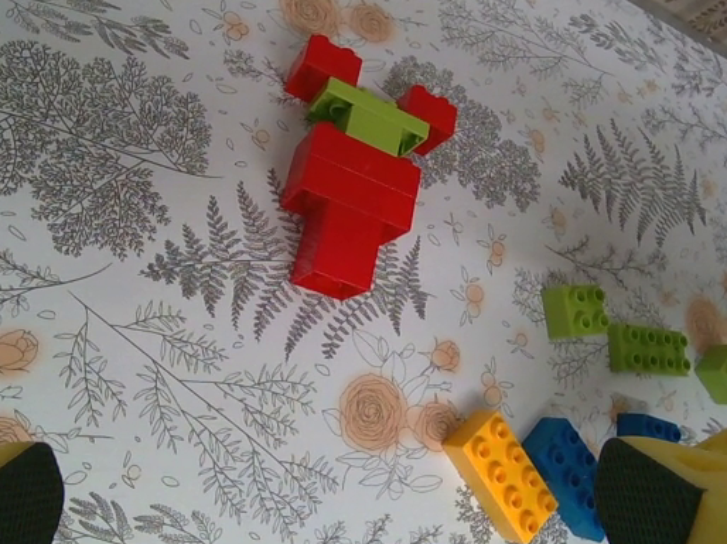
**Question:** In the photo, does the green brick at (379, 123) lie right or left of the orange-yellow brick at (502, 475)?
**Answer:** left

**Question:** Looking at the picture, is the orange-yellow brick at (502, 475) down or up from the green brick at (379, 123)? Just say which.
**Answer:** down

